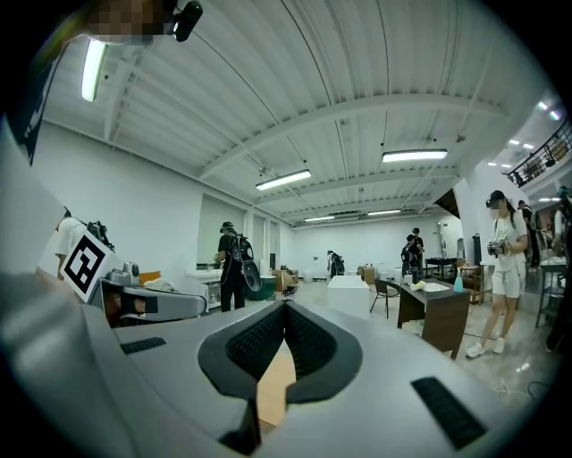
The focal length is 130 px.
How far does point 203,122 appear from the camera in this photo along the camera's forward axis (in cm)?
137.2

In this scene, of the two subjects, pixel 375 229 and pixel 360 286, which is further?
pixel 375 229

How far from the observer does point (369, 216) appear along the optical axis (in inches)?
178.76

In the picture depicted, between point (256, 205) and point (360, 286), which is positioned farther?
point (256, 205)

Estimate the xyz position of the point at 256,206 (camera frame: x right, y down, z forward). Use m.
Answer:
(-0.836, -0.849, 4.052)

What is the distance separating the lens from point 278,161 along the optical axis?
2351 mm

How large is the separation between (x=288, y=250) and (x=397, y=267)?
429.5 centimetres

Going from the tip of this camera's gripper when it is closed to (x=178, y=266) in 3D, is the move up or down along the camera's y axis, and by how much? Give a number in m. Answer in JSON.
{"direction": "down", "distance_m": 0.553}

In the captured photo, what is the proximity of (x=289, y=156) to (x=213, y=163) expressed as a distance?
141.4 centimetres

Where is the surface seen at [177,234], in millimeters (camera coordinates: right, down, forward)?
(-2026, 20, 2166)

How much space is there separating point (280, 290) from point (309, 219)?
2.824 m

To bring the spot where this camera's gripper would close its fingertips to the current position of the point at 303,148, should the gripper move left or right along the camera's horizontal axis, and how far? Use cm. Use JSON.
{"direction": "right", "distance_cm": 33.3}

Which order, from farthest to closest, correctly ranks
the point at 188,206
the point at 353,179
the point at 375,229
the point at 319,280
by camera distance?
the point at 319,280 > the point at 375,229 > the point at 353,179 > the point at 188,206

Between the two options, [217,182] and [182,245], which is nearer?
[182,245]

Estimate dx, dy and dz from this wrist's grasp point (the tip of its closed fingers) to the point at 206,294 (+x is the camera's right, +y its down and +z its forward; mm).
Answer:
(-1243, 936, 1792)

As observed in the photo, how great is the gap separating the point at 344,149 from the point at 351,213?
321.4 cm

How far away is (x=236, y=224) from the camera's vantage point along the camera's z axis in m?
3.727

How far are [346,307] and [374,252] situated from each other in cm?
338.6

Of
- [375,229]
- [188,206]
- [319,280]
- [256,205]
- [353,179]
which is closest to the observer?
[188,206]

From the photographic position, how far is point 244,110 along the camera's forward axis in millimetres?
1307

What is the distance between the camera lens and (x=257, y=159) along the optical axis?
7.071 feet

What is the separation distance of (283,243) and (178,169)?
13.810 ft

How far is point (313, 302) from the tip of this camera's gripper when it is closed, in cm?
342.8

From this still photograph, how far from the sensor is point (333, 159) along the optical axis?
7.423 feet

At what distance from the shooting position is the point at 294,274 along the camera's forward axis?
16.304 ft

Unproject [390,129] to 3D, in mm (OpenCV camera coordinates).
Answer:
(1578, -1555, 1385)

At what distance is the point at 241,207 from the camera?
3.823 metres
